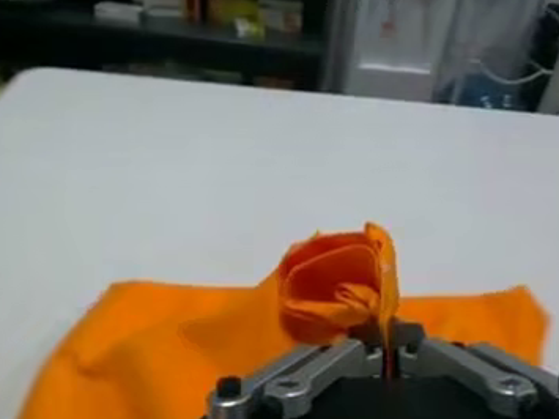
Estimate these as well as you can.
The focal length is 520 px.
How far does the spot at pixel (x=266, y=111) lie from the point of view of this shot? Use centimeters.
60.2 centimeters.

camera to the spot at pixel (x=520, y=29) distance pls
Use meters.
1.872 meters.

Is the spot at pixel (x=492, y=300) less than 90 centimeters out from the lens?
Yes.

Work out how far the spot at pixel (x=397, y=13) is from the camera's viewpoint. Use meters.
1.517 meters.

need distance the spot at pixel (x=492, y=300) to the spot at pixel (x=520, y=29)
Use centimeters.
184.3 centimeters.

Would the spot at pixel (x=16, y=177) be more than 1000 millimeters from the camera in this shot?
No.

